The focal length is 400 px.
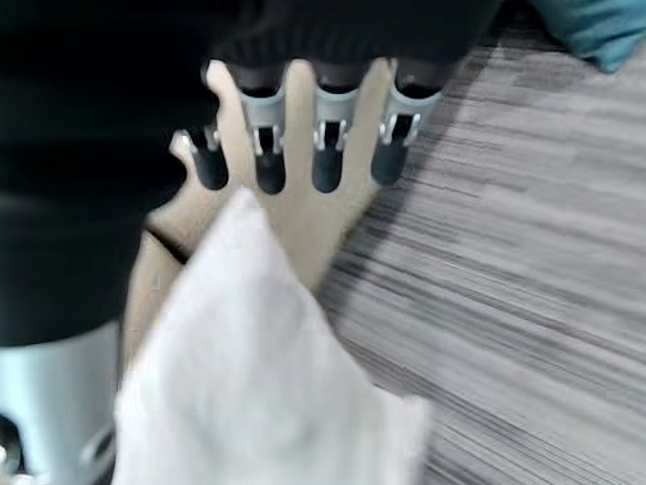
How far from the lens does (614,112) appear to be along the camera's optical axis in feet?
2.334

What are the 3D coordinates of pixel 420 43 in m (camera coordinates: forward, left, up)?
(0.082, -0.019, 0.039)

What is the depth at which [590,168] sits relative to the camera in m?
0.675

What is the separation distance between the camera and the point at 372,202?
2.612ft

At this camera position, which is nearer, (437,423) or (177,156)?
(177,156)

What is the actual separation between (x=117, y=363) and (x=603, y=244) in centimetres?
69.5

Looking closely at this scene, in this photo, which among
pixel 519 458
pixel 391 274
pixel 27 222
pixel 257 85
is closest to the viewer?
pixel 27 222

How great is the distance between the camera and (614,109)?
2.339 ft

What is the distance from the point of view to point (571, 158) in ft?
2.285

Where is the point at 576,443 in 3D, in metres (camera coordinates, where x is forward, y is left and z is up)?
(0.479, -0.294, -0.234)

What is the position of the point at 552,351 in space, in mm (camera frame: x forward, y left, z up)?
(550, -305, -145)

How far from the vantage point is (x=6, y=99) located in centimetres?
4.4

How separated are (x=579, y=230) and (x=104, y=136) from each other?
2.325ft

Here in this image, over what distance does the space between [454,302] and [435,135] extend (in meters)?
0.373

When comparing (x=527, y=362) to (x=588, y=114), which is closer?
(x=527, y=362)

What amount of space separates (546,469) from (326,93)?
519 millimetres

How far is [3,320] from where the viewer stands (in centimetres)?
5.3

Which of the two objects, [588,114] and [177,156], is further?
[588,114]

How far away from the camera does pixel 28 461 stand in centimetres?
5.9

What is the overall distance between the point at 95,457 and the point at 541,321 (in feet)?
2.026

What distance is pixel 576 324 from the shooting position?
0.559m

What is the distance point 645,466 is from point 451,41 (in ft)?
1.845

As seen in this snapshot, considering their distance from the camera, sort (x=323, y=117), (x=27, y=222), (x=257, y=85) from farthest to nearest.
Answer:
1. (x=323, y=117)
2. (x=257, y=85)
3. (x=27, y=222)
